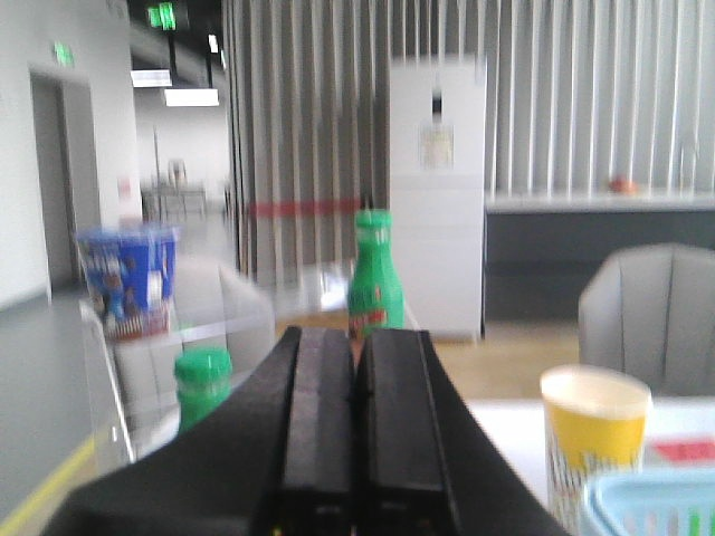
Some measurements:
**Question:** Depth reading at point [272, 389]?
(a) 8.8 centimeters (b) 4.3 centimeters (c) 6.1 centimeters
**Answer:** (a)

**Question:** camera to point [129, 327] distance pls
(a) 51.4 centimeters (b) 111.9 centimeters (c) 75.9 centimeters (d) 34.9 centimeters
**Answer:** (a)

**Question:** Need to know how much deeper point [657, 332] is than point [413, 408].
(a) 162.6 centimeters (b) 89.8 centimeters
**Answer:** (a)

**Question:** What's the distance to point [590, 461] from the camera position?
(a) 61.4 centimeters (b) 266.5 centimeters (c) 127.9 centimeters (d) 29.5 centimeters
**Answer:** (a)

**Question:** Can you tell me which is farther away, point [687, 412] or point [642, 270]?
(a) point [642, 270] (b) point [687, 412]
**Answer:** (a)

